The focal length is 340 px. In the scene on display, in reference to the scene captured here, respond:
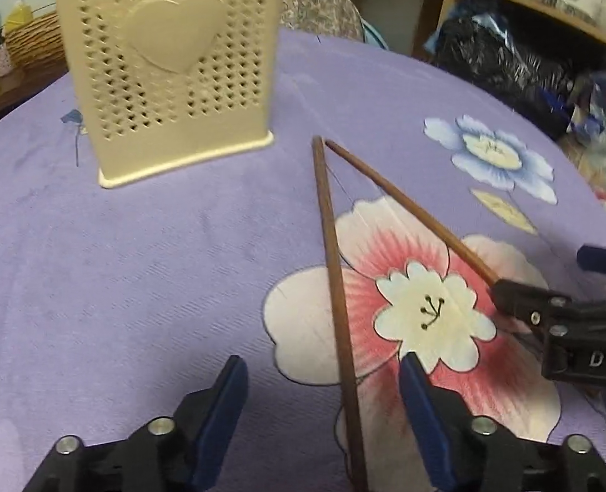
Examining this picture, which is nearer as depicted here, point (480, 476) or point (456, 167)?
point (480, 476)

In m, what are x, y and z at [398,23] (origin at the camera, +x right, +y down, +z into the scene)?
(0.336, -0.836, 1.036)

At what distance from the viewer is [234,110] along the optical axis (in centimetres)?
21.5

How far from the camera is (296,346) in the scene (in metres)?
0.136

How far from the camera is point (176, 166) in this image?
0.720 feet

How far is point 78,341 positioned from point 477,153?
1.061 ft

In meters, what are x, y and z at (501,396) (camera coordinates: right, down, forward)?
(0.087, 0.065, 0.120)

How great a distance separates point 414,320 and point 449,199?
10.8 centimetres

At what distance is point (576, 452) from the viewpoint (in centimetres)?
4.8

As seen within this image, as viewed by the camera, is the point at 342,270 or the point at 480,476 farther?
the point at 342,270

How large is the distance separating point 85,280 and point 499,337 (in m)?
0.211

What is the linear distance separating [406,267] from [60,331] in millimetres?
177

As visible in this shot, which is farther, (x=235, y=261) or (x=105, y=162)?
(x=105, y=162)

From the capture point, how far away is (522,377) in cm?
12.6

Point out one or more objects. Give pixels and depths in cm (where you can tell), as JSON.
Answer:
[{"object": "wicker basket", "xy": [39, 39]}, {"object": "cream perforated utensil holder", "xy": [174, 66], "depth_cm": 17.3}, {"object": "purple flowered tablecloth", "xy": [44, 262], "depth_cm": 15.6}]

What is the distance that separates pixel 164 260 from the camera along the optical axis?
164mm

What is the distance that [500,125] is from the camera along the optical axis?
1.086ft

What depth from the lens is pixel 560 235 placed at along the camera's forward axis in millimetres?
204
